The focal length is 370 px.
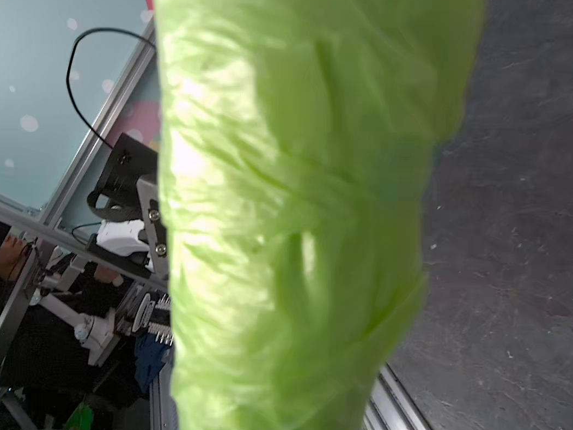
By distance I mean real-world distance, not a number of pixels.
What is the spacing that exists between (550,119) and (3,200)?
90.0cm

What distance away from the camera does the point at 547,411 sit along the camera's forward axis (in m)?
0.361

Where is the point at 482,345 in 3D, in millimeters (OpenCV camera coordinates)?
(227, 142, 430)

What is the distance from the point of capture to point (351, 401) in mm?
67

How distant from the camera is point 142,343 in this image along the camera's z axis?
0.997m

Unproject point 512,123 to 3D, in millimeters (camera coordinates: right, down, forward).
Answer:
(313, -117, 536)

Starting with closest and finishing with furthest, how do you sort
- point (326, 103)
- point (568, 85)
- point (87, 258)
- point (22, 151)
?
1. point (326, 103)
2. point (568, 85)
3. point (22, 151)
4. point (87, 258)

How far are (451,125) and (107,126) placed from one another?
711 millimetres

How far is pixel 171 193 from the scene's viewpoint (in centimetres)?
6.0

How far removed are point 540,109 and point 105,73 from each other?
2.236ft

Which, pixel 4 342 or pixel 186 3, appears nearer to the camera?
pixel 186 3

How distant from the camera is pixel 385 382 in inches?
19.38

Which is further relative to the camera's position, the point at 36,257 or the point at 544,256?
the point at 36,257

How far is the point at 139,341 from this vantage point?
3.306 ft

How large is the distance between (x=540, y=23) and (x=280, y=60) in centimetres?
69.2

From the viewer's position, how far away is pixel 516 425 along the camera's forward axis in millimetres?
372

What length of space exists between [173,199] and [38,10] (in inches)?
28.08

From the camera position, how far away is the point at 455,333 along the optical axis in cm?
45.9

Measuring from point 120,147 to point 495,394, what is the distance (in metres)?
0.448

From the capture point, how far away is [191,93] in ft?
0.180

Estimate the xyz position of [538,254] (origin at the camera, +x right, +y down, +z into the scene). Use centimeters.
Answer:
(28.8, 4.4, 43.4)

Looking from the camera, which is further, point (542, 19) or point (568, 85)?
point (542, 19)

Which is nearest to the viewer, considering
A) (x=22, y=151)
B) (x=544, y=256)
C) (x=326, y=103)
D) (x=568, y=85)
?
(x=326, y=103)
